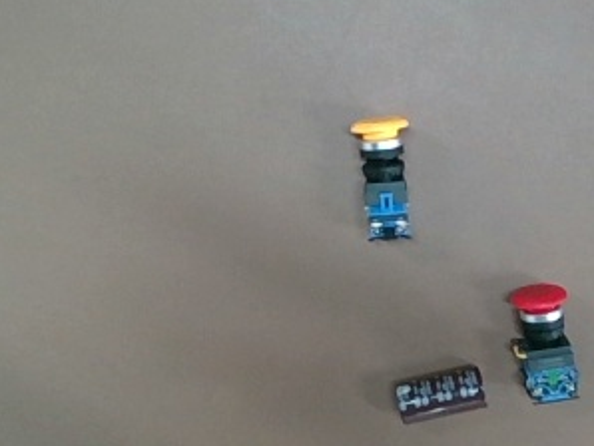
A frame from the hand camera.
**What's the depth to pixel (587,321)? (Unit: centimeters)**
About 53.9 centimetres.

**Estimate the distance between the camera and pixel (260,327). (Unit: centimeters)**
About 56.6 centimetres.

**How far are pixel (20,313) and pixel (587,321) from each other? (Unit: centimeters)**
About 41.4 centimetres.

**Could you estimate how far pixel (391,239) is from the camera? (Unit: centimeters)**
About 51.8 centimetres.

**Find the depth of pixel (46,249). (Unit: centimeters)**
About 57.5 centimetres.

**Pixel (355,210) — depth? (Unit: centimeters)**
About 54.6 centimetres.

**Report the depth value at pixel (20,313). (Unit: centimeters)**
About 58.4 centimetres.

